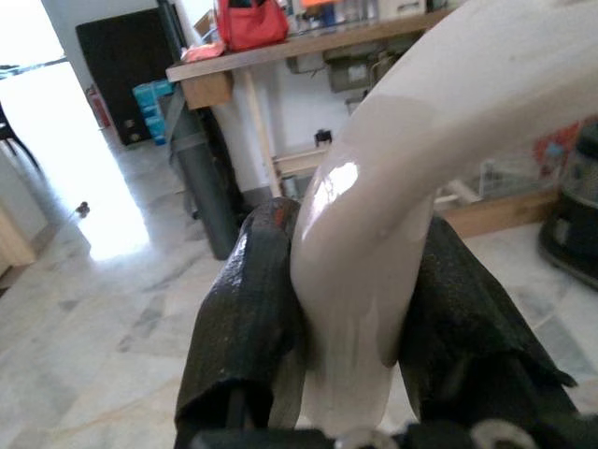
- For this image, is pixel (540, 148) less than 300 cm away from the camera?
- yes
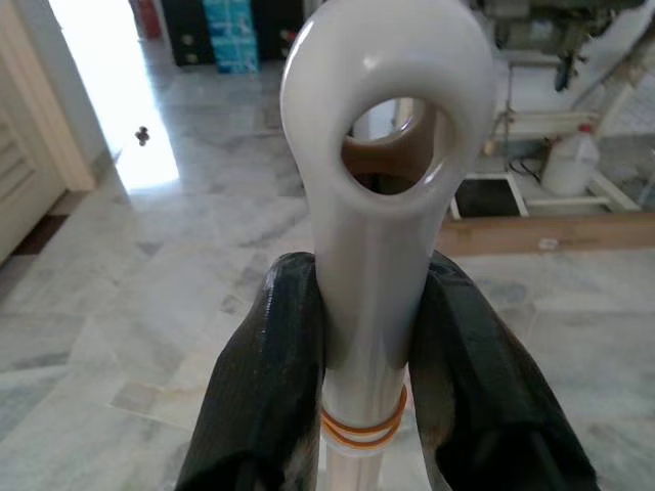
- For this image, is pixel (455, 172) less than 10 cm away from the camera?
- yes
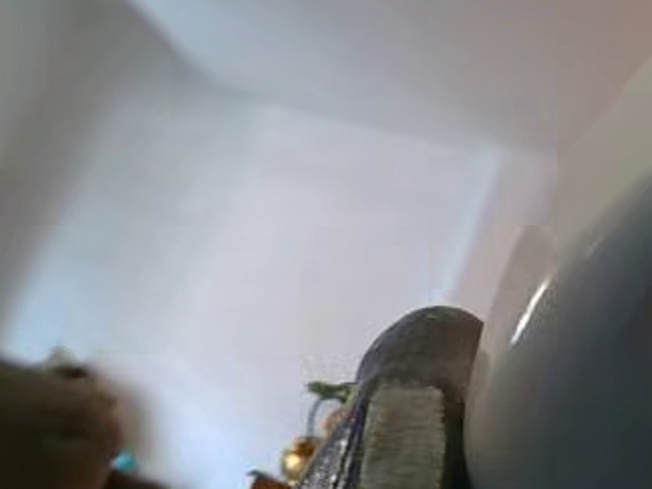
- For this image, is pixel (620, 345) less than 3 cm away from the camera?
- no
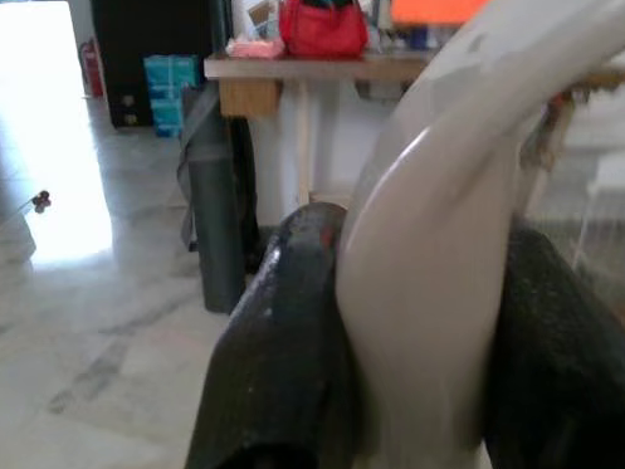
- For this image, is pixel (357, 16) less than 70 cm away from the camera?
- no
